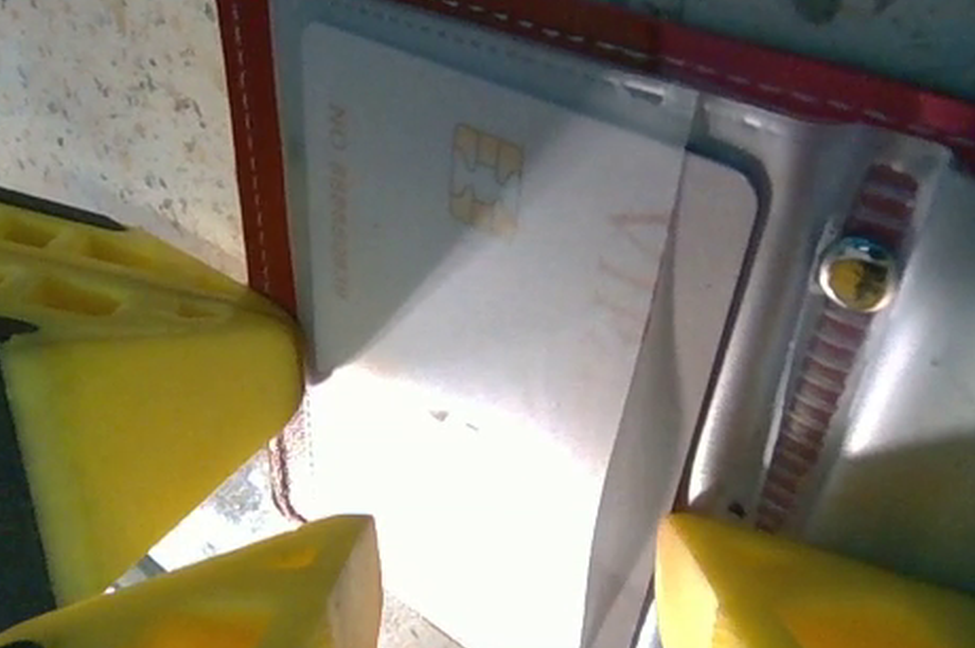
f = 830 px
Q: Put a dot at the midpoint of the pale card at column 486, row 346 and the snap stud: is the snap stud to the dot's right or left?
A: right
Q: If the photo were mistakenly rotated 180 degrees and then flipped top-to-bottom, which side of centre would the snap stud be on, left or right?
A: left
